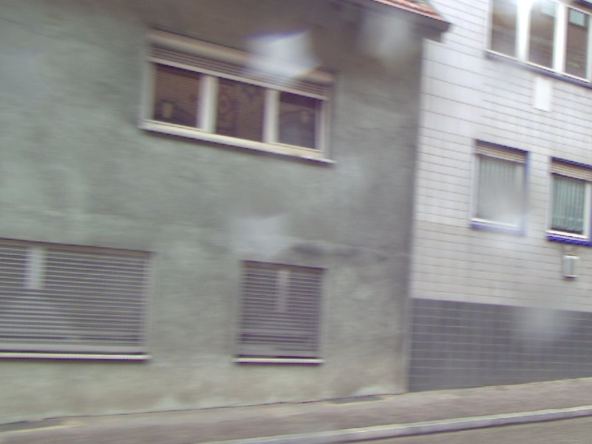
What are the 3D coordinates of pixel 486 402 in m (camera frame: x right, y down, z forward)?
(2.49, 2.27, 8.37)

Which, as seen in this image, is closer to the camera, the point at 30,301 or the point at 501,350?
the point at 30,301

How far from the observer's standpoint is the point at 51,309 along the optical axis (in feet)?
26.3

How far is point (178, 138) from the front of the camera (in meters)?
8.59

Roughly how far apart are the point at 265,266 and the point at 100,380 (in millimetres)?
2382

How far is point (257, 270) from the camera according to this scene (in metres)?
8.90

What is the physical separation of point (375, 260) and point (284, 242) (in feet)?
4.48

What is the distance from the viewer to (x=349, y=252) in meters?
9.27

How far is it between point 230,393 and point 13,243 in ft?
9.73

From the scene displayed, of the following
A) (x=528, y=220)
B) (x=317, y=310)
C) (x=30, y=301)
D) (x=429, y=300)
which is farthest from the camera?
(x=528, y=220)

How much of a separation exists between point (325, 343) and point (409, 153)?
2.94 metres

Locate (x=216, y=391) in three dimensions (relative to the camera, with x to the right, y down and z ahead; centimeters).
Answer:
(-99, 206, 850)

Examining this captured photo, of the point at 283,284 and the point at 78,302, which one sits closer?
the point at 78,302

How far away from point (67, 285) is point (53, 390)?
45.3 inches

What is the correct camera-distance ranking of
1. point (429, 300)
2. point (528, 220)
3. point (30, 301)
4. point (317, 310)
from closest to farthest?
point (30, 301)
point (317, 310)
point (429, 300)
point (528, 220)

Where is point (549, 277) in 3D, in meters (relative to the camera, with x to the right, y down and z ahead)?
(4.23, 0.86, 10.66)

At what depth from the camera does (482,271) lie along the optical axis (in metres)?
10.1

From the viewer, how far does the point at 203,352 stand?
8443mm

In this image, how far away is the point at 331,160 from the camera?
9.28 meters

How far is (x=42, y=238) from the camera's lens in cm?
798

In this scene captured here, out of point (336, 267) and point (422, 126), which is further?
point (422, 126)

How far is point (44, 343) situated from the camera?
7.93 metres

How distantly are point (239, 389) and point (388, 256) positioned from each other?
8.97 feet
